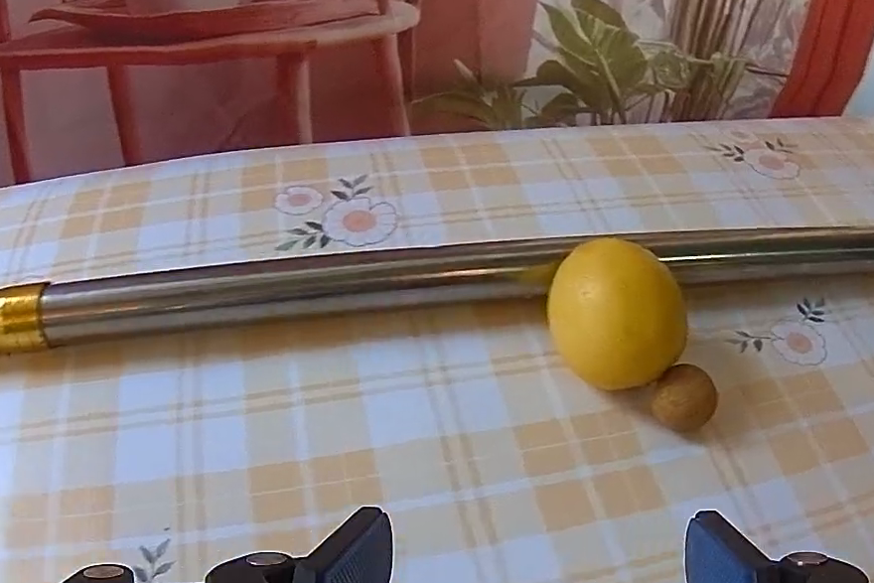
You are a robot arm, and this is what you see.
Q1. If a lidar swept both from the same distance, which of the small brown fruit seen at [685, 395] or the lemon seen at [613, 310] would it hit with more beams?
A1. The lemon.

Q2. Which of the lemon or the small brown fruit seen at [685, 395] would throw a shadow covering more area if both stood equally far from a single light?
A2. The lemon.

Q3. Starting at the middle of the photo, does the path to the lemon head away from or towards the left border?
A3. Away from.

Q4. If you cut the photo in half but wanted to keep the lemon, which half would you throw away, right or left?
A4. Left.

